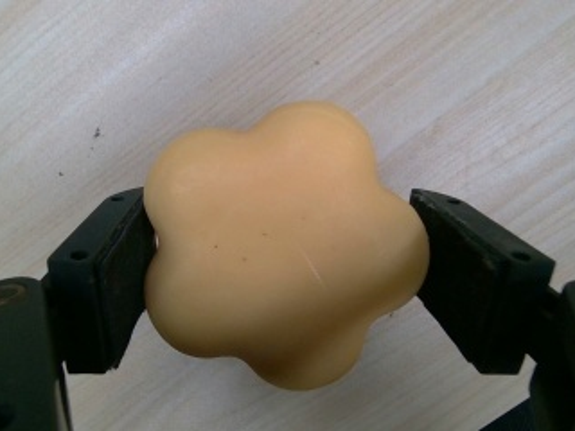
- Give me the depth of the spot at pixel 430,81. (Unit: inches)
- 5.4 inches
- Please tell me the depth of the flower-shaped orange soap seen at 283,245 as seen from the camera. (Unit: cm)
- 8.0 centimetres
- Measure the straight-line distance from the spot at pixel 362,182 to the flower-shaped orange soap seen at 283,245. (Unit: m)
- 0.022 metres
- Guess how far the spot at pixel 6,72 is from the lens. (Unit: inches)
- 4.9 inches
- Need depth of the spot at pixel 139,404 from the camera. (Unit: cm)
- 14.3 centimetres
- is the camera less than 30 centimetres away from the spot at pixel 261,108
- yes
